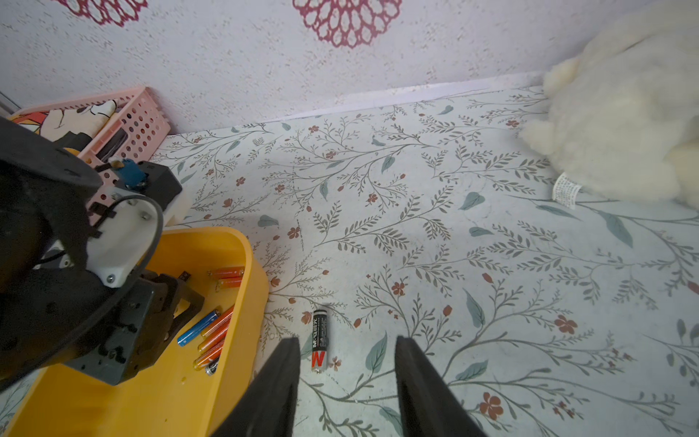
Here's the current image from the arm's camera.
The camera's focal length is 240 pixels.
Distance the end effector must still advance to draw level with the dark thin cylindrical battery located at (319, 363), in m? 0.074
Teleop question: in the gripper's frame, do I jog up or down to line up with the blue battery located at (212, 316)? down
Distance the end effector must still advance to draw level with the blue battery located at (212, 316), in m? 0.121
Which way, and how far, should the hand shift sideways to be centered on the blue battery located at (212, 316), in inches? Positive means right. -5.6
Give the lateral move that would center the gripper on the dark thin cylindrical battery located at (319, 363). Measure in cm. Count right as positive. -2.5
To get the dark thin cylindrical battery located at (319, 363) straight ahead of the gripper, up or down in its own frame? down
